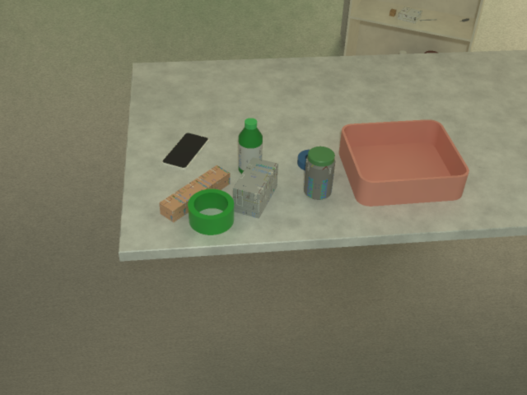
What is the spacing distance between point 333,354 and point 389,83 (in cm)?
91.3

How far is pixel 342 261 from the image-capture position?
2509 millimetres

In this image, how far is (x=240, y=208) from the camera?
4.841 ft

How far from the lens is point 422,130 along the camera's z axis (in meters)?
1.685

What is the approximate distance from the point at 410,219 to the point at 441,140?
0.921ft

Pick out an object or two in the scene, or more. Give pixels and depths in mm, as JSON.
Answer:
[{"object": "box", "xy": [182, 196], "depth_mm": 1473}, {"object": "jar", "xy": [319, 173], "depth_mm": 1470}]

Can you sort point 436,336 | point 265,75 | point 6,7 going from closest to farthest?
point 265,75 → point 436,336 → point 6,7

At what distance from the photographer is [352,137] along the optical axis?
167.0 cm

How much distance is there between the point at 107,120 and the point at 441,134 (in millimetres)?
1981

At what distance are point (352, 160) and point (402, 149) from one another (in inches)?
8.30

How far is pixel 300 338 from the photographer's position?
222.6cm

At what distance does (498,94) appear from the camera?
1.912 meters

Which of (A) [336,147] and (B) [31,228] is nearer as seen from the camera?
(A) [336,147]

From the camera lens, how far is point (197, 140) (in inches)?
66.32

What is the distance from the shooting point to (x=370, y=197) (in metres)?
1.498

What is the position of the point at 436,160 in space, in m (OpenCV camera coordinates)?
(0.443, -0.096, 1.655)

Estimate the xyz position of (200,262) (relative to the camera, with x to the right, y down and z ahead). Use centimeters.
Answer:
(-24.1, 25.1, 248.3)

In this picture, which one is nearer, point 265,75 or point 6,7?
point 265,75
